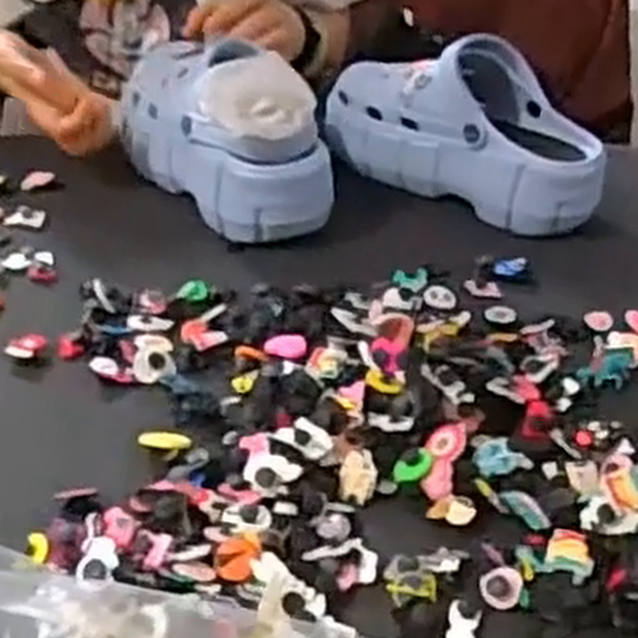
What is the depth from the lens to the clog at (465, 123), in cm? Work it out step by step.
Edge pixels: (337, 78), (605, 181)
Real span across the view: about 24.1 cm
Span in the image = sqrt((605 - 337)^2 + (181 - 78)^2) = 287 px
Focal length: about 1080 px
Distance = focal length * real span / span in the image = 1080 * 24.1 / 287 = 90.7 cm
